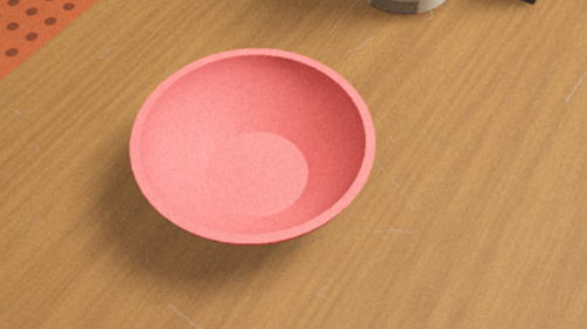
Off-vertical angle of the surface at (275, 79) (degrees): 38
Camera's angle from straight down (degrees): 35
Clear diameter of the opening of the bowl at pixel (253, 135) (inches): 4
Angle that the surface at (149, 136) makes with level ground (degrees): 63
